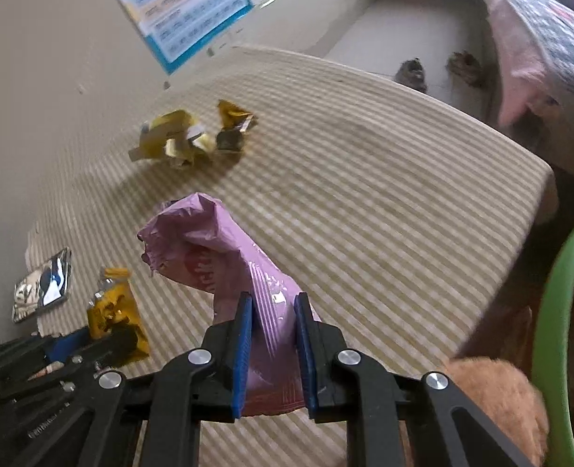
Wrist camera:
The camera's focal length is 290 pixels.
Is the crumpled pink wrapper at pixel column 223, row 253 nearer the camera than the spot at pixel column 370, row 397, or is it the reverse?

The spot at pixel column 370, row 397.

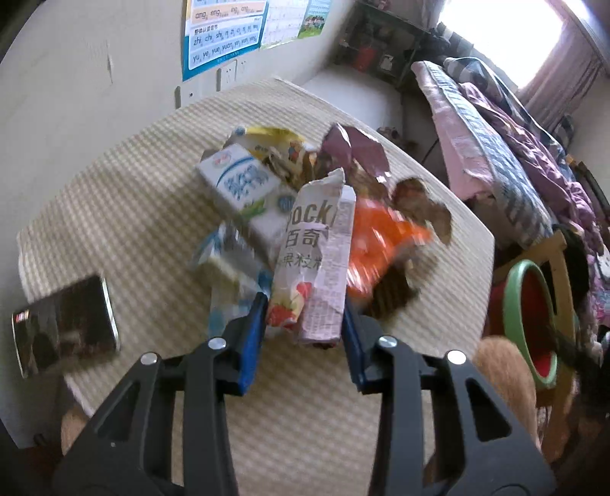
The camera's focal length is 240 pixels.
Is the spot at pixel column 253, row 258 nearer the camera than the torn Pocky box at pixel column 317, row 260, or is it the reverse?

The torn Pocky box at pixel column 317, row 260.

